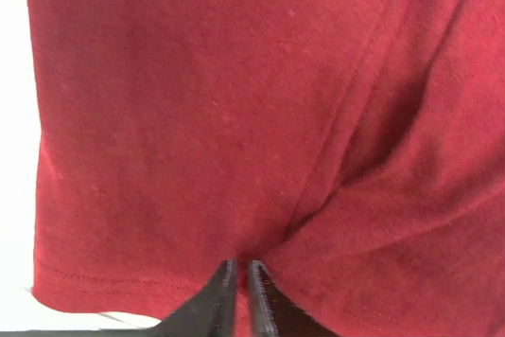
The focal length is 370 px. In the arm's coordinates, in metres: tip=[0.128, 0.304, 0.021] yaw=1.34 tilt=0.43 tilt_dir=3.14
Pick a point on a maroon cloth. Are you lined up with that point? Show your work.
Maroon cloth: pixel (343, 138)
Where the gripper would land: (241, 269)
Gap right in the picture: about 0.035 m
Gap up in the picture: about 0.053 m
Picture right, in the arm's axes = (cos(yaw), sin(yaw)) = (cos(1.34), sin(1.34)) = (0.229, 0.973)
Picture up, in the arm's axes = (-sin(yaw), cos(yaw)) = (-0.973, 0.229)
Move = gap right * picture right + gap up * picture up = 0.035 * (0.229, 0.973) + 0.053 * (-0.973, 0.229) = (-0.044, 0.046) m
Target = tip + move = (0.128, 0.304) + (-0.044, 0.046) = (0.084, 0.350) m
Distance to move = sqrt((-0.044)^2 + 0.046^2) = 0.064 m
Lined up (within 0.02 m)? 0.064 >= 0.02, so no
